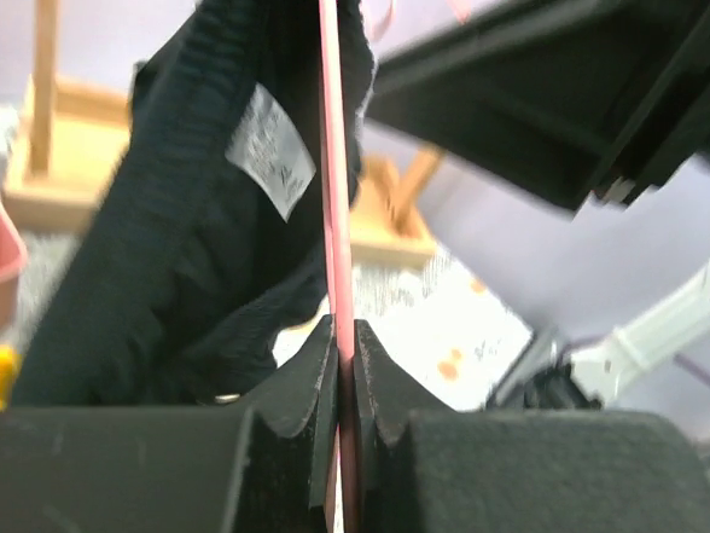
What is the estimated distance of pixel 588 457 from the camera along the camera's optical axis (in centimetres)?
3.1

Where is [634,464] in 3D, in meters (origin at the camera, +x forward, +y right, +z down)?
(0.031, 0.018, 0.013)

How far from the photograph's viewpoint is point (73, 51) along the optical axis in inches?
26.58

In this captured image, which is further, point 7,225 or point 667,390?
point 667,390

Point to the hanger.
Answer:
[333, 158]

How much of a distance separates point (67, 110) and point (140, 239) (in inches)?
23.97

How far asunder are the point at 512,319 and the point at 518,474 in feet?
2.73

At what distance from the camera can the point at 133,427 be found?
0.03 meters

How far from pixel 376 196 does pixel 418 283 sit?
0.655ft

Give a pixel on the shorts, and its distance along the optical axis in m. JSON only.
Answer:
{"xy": [167, 254], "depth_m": 0.164}

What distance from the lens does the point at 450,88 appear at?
157mm

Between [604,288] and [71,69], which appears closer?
[71,69]

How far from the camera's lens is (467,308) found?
30.59 inches

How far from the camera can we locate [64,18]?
638 millimetres

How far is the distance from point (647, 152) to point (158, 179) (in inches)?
6.43

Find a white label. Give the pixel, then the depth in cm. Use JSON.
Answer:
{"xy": [268, 149], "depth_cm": 17.4}

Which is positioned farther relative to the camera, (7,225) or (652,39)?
(7,225)

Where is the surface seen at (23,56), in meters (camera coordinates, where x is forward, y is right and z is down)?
(0.628, -0.446, -0.283)

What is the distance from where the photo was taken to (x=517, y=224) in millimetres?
820

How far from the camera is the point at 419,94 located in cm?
16.0
